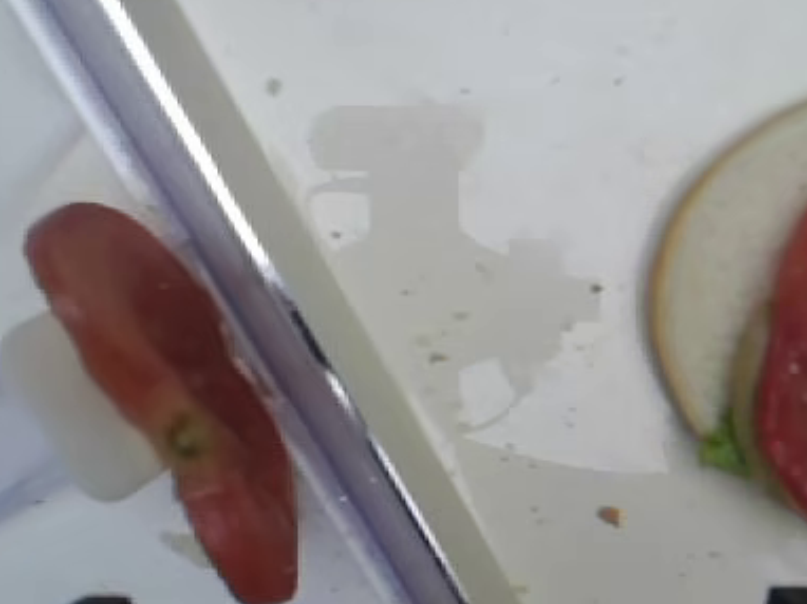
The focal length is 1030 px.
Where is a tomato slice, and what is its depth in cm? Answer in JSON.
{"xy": [142, 322], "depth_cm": 19.6}
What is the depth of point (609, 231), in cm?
24.9
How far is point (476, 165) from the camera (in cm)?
24.4
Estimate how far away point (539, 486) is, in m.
0.265
